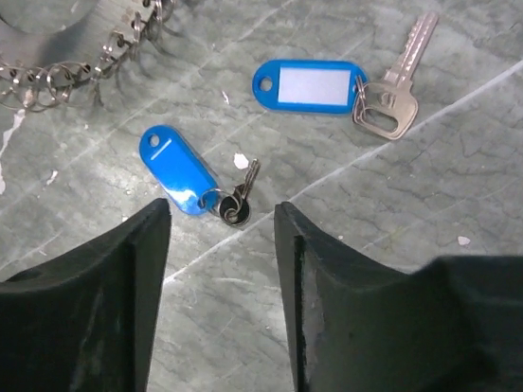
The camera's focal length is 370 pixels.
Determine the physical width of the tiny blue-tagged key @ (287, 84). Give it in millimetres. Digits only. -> 22
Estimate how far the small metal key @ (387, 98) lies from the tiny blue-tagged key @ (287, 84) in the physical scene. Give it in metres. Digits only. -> 0.042
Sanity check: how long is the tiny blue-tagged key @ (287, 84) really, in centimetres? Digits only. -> 4.4
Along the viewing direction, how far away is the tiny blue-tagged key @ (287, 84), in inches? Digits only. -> 6.4
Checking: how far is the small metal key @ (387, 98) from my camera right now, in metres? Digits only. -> 0.151
